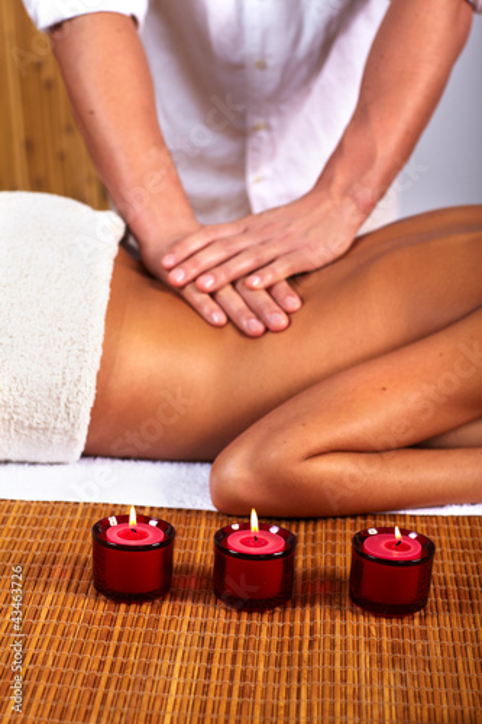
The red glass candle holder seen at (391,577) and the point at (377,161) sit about 44.6 centimetres from each other.
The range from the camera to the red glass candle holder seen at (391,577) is 98.6 centimetres.
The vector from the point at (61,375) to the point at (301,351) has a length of 19.7 centimetres.
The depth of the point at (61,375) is 114.5 centimetres.
